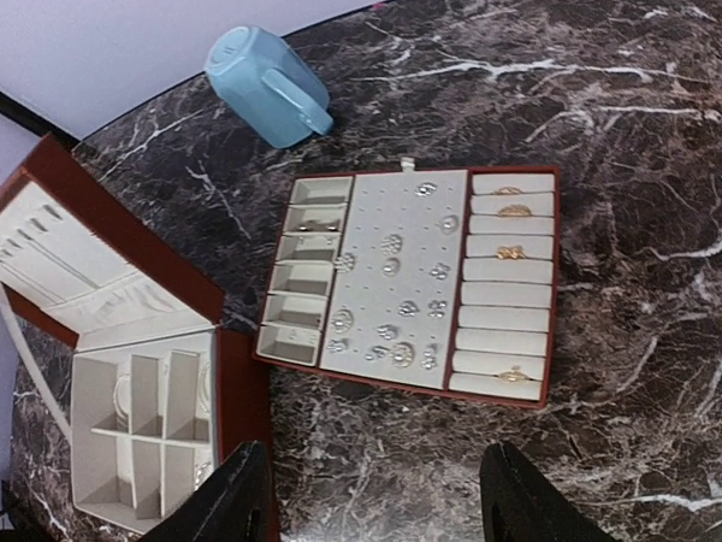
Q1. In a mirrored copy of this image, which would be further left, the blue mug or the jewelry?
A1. the jewelry

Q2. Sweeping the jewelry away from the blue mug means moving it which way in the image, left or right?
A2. right

